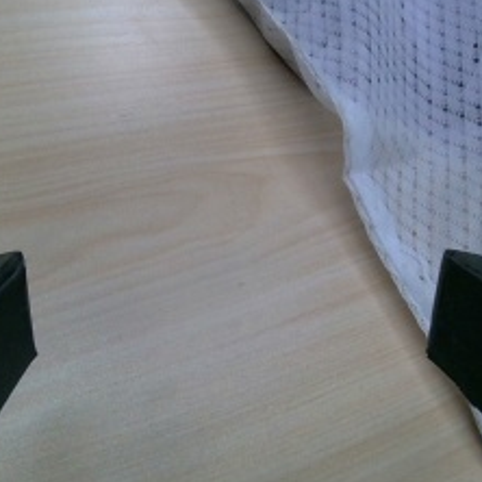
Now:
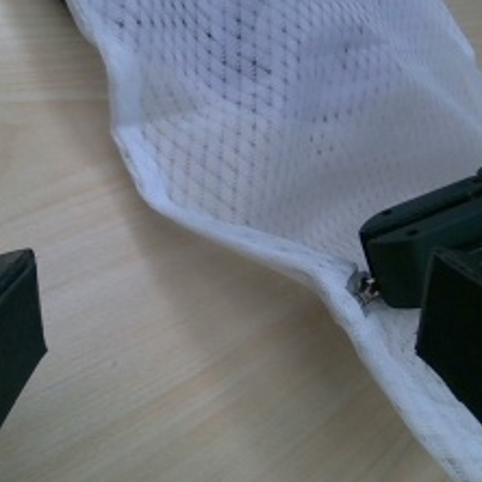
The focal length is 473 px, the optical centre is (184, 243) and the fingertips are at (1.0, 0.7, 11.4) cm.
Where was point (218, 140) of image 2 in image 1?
[443, 183]
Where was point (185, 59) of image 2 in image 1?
[405, 111]
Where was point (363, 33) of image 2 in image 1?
out of view
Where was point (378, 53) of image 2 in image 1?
out of view
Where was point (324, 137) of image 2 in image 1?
out of view
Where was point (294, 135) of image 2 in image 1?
out of view
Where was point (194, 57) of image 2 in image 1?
[414, 108]
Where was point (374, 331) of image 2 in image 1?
out of view
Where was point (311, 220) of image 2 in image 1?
out of view
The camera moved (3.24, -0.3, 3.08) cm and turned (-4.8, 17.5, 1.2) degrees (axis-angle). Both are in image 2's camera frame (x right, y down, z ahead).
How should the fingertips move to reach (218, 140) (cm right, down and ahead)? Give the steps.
Same point in image 1: (443, 183)
Lens distortion: small
With the camera's turn undone = (443, 183) rotated by (4.8, -17.5, -1.2) degrees = (278, 147)
Shift in x = 278 − 218 = 60 px
Pixels from centre = 278 − 184 = 94 px
Depth = (focal length × move right − pixels from centre × move ahead) / shift = (473 × 3.24 − 94 × 3.08) / 60 = (1532.52 − 289.52) / 60 = 1243 / 60 = 20.7 cm
Right of the camera = (x − centre x) × depth / focal length = (218 − 184) × 20.7 / 473 = 1.5 cm
Down from the camera = (y − centre y) × depth / focal length = (140 − 243) × 20.7 / 473 = -4.5 cm
Offset = (right, down, depth) − fingertips = (1.5, -4.5, 20.7) − (1.0, 0.7, 11.4) = (0.5, -5.2, 9.3) cm
Between the fingers? no
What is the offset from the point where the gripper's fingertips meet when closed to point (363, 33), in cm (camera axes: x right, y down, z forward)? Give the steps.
Same point in image 1: out of view, so can't triangulate
Estimated depth ≈ 25.2 cm
Right of the camera = (x − centre x) × depth / focal length = (363 − 184) × 25.2 / 473 = 9.5 cm
Down from the camera = (y − centre y) × depth / focal length = (33 − 243) × 25.2 / 473 = -11.2 cm
Offset = (right, down, depth) − fingertips = (9.5, -11.2, 25.2) − (1.0, 0.7, 11.4) = (8.5, -11.9, 13.8) cm
Between the fingers? no
